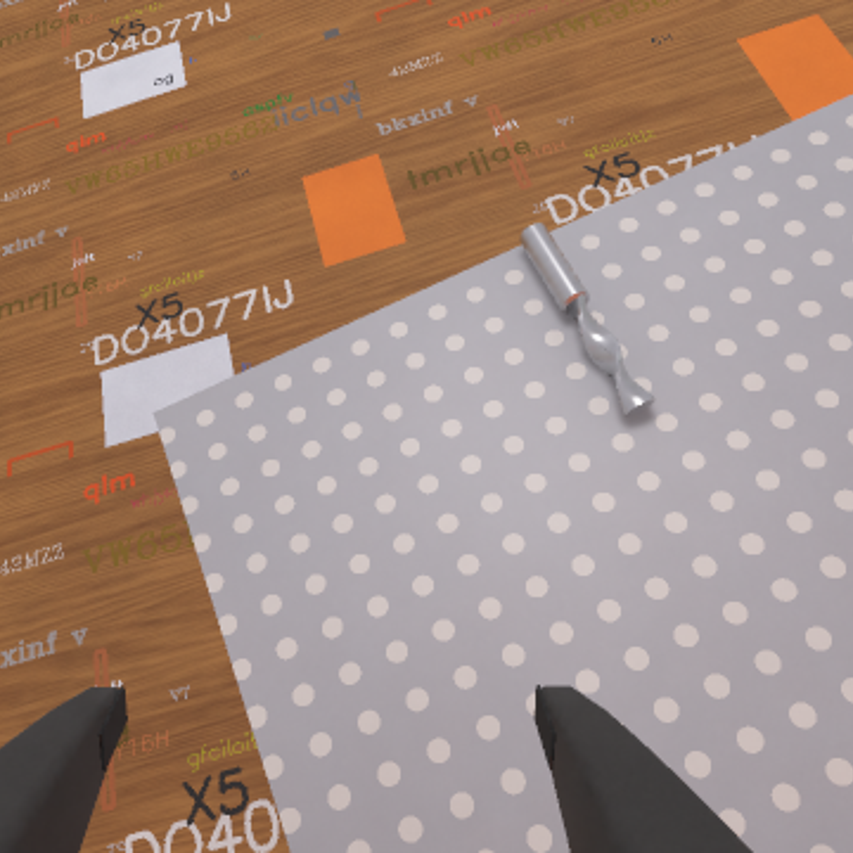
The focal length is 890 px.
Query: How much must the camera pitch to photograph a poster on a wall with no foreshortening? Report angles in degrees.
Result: 60
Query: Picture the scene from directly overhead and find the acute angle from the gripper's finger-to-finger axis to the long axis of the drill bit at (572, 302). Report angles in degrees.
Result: 71
